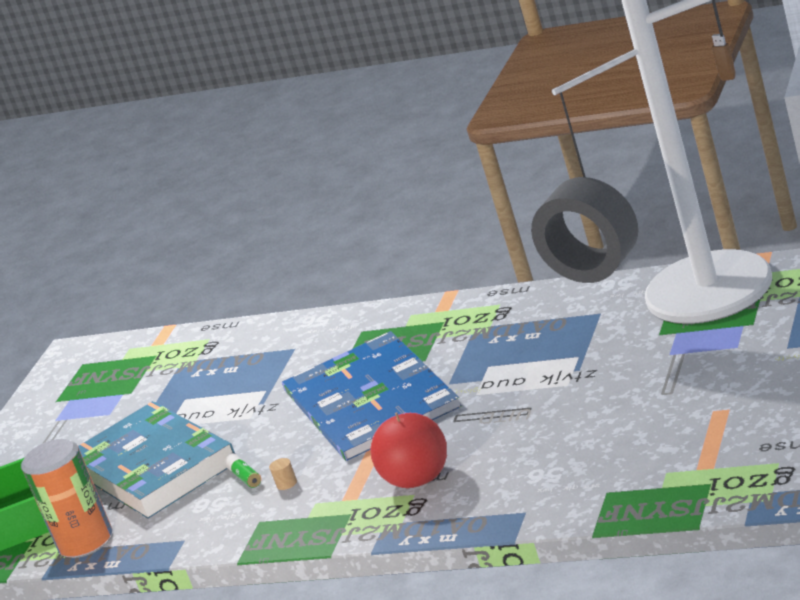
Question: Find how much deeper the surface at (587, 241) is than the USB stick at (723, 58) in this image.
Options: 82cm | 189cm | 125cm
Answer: 189cm

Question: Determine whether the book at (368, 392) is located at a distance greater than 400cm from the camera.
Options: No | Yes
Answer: No

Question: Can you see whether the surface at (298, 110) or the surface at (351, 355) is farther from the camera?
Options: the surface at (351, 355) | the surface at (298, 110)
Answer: the surface at (298, 110)

